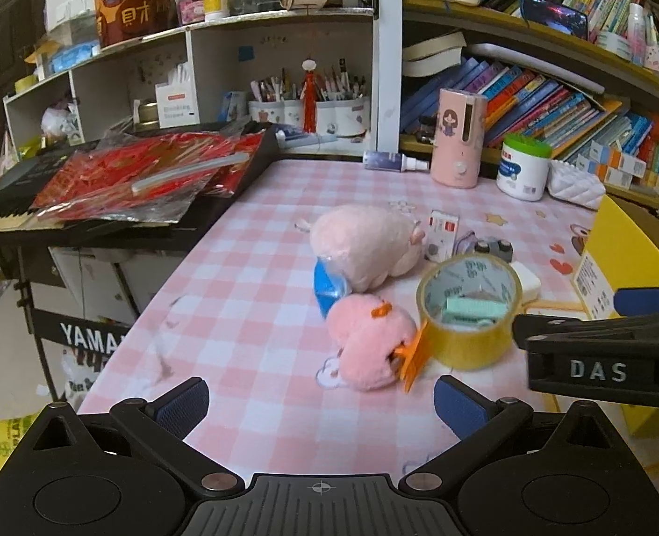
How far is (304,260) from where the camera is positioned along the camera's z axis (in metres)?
0.383

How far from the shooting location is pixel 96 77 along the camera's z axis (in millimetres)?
737

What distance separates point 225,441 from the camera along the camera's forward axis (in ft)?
0.685

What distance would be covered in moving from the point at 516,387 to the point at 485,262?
0.109 meters

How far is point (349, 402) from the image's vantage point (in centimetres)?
23.8

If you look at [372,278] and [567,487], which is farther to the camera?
[372,278]

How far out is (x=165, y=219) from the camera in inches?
14.56

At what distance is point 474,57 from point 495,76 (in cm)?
5.9

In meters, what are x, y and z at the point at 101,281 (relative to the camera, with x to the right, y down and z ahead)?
(-0.807, 0.034, 1.050)

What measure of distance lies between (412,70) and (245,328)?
22.22 inches

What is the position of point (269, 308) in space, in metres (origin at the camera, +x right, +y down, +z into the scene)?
(-0.055, 0.037, 0.320)

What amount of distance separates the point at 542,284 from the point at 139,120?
1041mm

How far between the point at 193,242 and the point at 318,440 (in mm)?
334

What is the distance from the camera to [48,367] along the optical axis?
3.034 ft

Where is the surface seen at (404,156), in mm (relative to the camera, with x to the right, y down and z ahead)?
(135, -204, 605)

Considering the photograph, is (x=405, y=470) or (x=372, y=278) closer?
(x=405, y=470)

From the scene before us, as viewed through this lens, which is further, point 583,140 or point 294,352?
point 583,140

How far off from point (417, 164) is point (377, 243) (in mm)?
363

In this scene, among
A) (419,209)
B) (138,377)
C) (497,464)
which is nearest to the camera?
(497,464)

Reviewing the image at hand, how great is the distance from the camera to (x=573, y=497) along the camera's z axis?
0.142 ft

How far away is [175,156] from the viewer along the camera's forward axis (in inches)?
21.27

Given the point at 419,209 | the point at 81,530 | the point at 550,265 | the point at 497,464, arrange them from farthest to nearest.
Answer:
1. the point at 419,209
2. the point at 550,265
3. the point at 497,464
4. the point at 81,530

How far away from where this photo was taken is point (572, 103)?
56.2 centimetres
